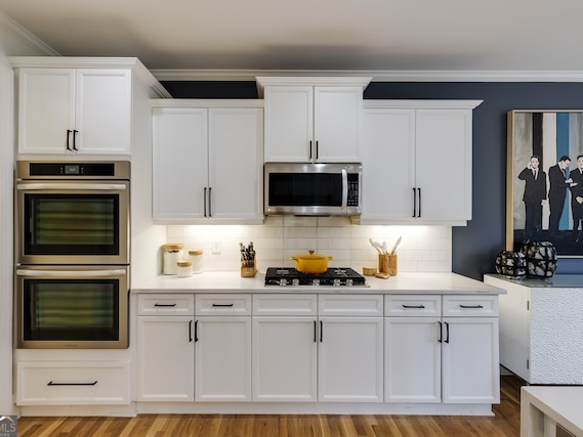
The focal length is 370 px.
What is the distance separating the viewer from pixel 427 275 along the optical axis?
3.12 m

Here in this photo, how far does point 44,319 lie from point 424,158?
300cm

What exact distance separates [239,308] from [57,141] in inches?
65.8

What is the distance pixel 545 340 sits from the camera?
2.83m

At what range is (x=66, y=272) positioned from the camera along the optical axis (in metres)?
2.40

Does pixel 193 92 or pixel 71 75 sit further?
pixel 193 92

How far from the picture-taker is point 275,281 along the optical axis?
263 cm

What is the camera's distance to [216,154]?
9.39 feet

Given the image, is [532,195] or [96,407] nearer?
[96,407]

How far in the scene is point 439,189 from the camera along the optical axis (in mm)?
2952

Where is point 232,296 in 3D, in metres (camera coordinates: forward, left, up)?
(2.54, 0.42, -0.54)

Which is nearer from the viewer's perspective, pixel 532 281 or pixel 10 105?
pixel 10 105

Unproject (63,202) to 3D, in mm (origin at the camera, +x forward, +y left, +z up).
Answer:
(2398, 1531, 110)

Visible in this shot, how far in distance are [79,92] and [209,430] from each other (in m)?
2.41

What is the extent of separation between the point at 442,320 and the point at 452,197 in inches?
39.0

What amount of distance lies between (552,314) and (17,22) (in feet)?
14.3

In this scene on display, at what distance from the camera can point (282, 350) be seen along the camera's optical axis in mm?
2542

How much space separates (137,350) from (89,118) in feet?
5.32

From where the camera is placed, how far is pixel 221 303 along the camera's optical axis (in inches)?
99.9

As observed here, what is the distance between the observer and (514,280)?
3.01 metres

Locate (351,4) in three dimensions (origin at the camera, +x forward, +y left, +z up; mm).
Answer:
(2230, -365, 1299)
